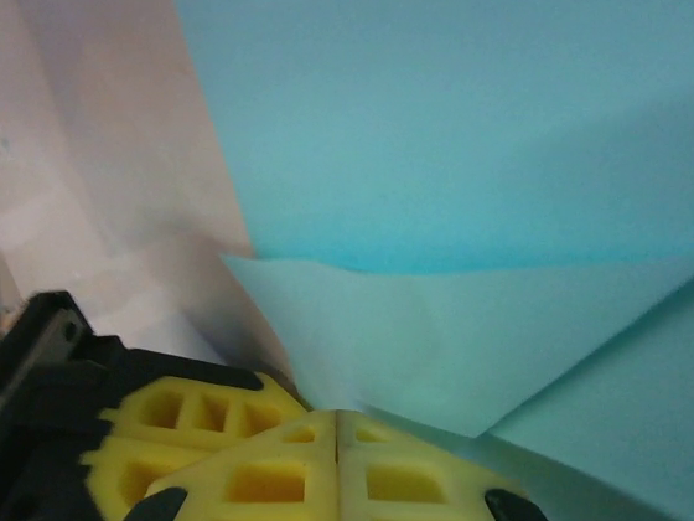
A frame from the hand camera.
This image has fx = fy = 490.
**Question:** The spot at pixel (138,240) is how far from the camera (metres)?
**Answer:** From the viewpoint of this photo, the spot at pixel (138,240) is 0.19 m away.

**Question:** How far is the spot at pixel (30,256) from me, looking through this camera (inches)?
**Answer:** Relative to the camera, the spot at pixel (30,256) sits at a depth of 17 in.

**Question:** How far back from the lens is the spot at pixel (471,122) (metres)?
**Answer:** The distance from the camera to the spot at pixel (471,122) is 0.07 m.

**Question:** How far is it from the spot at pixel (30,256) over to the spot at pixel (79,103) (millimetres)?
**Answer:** The estimated distance from the spot at pixel (79,103) to the spot at pixel (30,256) is 307 mm.

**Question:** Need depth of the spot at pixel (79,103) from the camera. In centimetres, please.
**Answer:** In camera coordinates, the spot at pixel (79,103) has a depth of 18 cm.

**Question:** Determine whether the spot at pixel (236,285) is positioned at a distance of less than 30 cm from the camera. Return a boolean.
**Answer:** true

